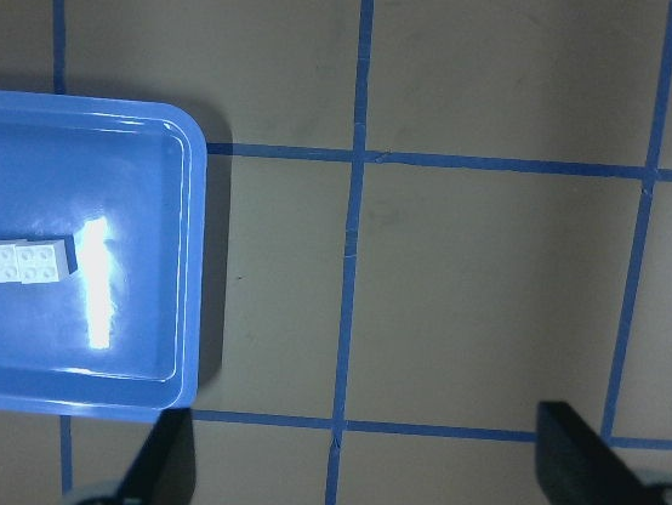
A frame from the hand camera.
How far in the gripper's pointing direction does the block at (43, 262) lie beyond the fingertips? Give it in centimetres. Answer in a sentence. Only counting the approach direction, the block at (43, 262) is forward of the fingertip plane by 30.3 centimetres.
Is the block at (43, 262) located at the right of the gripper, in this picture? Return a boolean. false
